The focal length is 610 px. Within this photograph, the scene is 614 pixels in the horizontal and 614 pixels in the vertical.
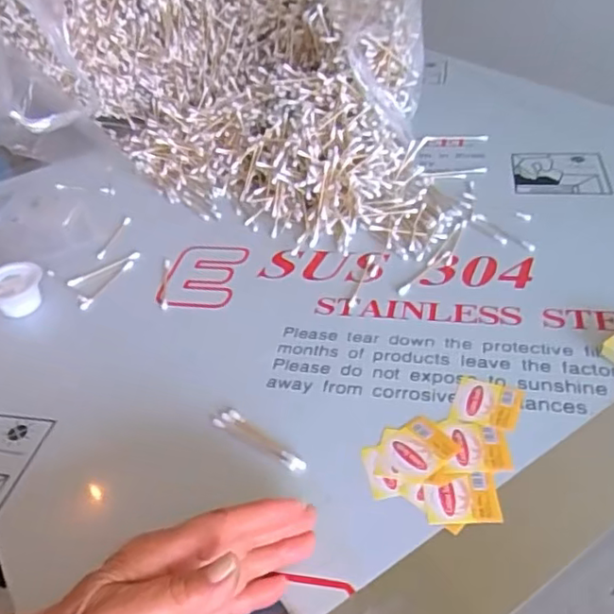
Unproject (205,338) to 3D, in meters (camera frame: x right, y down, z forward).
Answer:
(-0.085, 0.027, 0.513)

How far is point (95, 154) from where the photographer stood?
75.0 cm

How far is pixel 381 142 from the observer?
61.0 cm

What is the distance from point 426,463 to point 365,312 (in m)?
0.158

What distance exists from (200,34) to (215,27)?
2.2 cm

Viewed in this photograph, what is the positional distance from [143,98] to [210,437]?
543 millimetres

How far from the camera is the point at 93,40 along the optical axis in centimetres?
76.6

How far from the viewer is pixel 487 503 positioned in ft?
1.203

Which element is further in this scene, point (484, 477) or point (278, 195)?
point (278, 195)

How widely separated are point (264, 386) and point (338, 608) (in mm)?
173

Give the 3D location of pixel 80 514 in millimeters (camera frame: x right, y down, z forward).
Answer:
(-162, 149, 437)

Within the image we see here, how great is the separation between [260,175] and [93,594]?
0.493 meters

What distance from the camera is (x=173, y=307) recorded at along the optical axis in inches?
21.32

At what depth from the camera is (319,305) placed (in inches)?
20.61

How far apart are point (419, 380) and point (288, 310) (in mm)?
132

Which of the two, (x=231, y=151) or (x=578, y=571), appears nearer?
(x=231, y=151)

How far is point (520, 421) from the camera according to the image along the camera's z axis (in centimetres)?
41.1

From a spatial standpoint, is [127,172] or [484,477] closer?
[484,477]

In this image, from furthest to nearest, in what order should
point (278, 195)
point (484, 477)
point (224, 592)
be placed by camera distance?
point (278, 195), point (484, 477), point (224, 592)

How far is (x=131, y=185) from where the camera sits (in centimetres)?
71.1

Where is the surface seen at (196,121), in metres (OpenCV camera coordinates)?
(-0.128, -0.216, 0.712)

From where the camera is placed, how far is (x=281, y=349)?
48.6cm

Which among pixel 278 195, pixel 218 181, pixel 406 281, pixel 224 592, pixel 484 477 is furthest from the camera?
pixel 218 181
